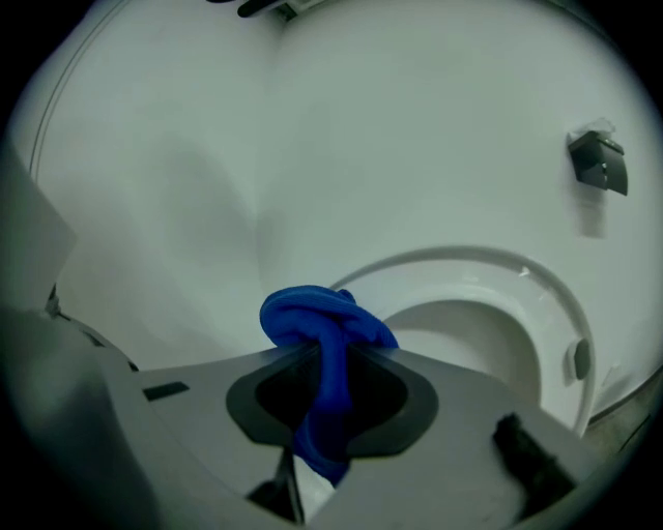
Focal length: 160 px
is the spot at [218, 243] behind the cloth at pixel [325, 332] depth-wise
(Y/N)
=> Y
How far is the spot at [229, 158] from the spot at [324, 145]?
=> About 13.2 inches
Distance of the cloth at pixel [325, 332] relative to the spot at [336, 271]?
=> About 13.1 inches
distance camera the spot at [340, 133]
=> About 15.0 inches
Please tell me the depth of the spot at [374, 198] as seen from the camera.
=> About 14.3 inches
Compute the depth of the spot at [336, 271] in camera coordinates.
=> About 17.0 inches
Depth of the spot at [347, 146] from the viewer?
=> About 14.9 inches
